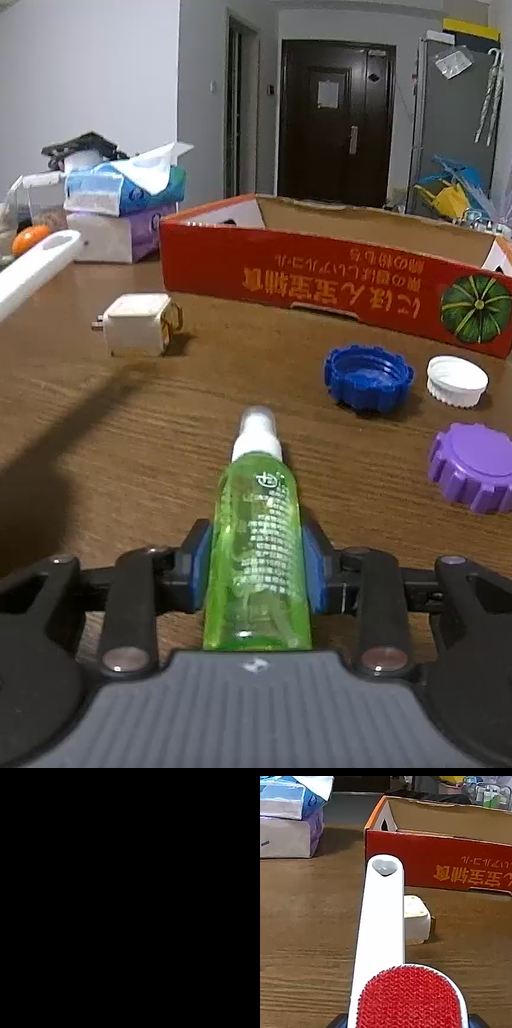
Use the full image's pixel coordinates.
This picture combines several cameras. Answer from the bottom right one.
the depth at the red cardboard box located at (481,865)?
Approximately 0.394 metres.

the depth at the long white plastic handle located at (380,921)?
Approximately 0.186 metres.

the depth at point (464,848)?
Approximately 0.385 metres.

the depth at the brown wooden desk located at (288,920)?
Approximately 0.344 metres.

